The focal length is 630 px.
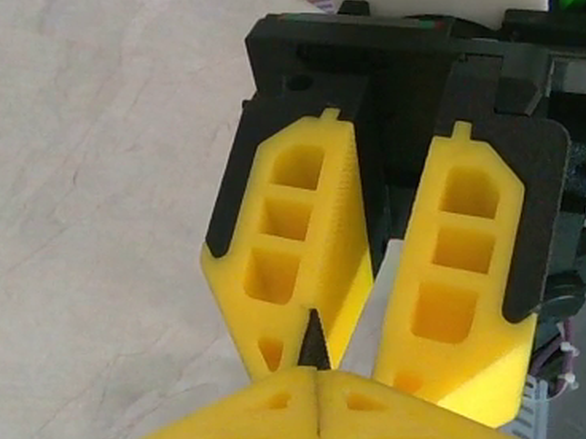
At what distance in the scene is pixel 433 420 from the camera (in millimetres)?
75

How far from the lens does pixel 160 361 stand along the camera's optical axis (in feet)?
1.27

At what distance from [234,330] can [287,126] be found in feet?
0.14

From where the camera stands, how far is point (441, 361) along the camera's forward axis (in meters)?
0.11

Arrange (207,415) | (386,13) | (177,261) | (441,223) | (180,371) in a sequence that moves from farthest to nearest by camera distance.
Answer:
(177,261)
(180,371)
(386,13)
(441,223)
(207,415)

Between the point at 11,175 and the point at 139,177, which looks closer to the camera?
the point at 11,175

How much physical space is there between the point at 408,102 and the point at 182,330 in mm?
291

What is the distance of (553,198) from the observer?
11.3 cm

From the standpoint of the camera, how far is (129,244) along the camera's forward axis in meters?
0.41

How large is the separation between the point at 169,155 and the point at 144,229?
6.6 cm

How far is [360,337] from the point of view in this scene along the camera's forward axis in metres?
0.45

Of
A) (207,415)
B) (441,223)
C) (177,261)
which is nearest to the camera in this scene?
(207,415)

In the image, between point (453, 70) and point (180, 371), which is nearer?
point (453, 70)

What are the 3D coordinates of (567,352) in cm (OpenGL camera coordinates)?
(22.6, -10.9, -51.6)

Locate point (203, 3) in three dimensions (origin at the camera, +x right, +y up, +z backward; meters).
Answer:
(-0.082, 0.197, -0.558)

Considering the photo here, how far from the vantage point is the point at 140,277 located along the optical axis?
40.7 centimetres

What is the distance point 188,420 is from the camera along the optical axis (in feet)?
0.25

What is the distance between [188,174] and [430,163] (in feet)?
1.17

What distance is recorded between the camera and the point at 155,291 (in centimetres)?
40.7

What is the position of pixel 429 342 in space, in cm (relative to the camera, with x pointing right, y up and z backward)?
(2.4, -2.1, -11.0)

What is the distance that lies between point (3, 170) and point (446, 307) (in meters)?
0.36

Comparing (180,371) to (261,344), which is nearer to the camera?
(261,344)

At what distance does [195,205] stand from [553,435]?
1.051 ft
